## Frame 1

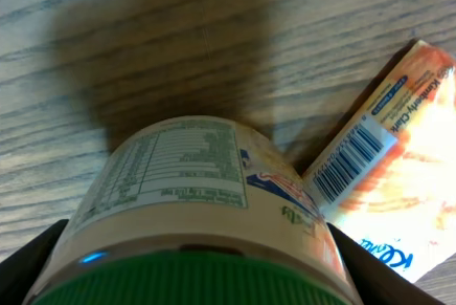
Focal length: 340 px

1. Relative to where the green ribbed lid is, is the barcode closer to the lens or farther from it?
Farther.
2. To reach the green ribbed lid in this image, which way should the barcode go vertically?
Down.
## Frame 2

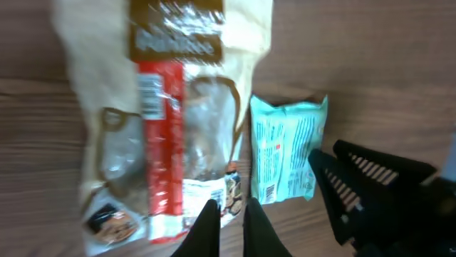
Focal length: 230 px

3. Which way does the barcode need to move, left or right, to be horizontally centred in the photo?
Right.
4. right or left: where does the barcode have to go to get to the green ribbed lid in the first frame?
Left.
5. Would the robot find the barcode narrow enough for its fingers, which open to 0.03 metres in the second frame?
Yes.
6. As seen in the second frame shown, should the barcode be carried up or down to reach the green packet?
Down.
